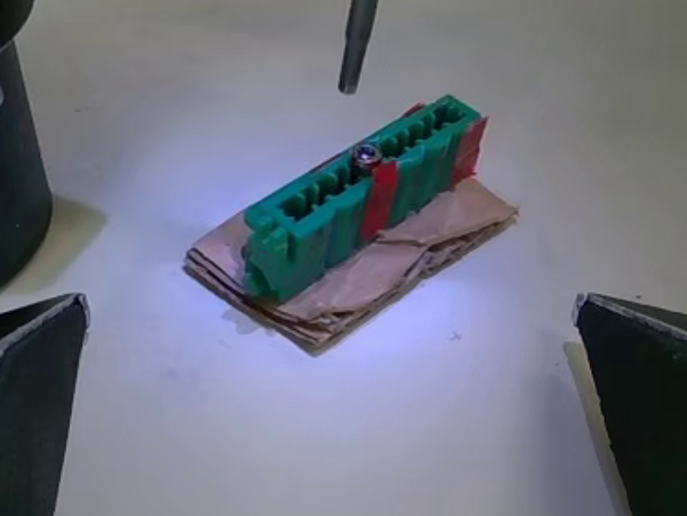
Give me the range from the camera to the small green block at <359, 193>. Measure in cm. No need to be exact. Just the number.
11
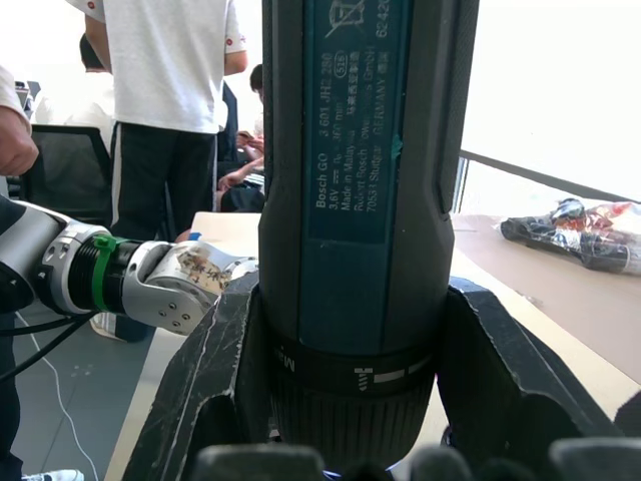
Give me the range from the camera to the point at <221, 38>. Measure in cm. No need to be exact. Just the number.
122
